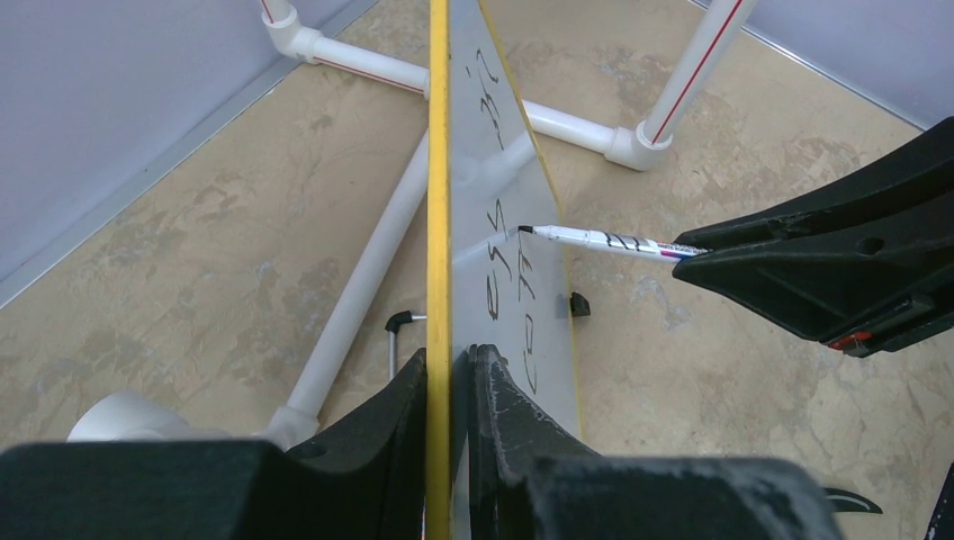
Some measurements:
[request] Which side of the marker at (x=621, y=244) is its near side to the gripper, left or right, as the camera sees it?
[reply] Left
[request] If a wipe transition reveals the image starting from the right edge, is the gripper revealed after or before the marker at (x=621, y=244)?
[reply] After
